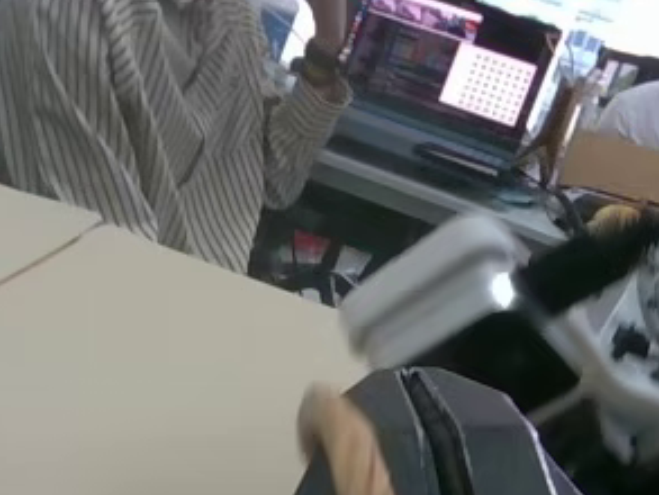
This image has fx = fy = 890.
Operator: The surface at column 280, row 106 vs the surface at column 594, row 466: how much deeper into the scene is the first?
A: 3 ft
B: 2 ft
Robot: A
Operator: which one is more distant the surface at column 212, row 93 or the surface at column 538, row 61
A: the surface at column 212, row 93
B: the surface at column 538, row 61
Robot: B
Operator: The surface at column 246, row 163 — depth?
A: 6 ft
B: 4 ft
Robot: B
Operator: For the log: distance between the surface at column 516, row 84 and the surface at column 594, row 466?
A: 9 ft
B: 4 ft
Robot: B
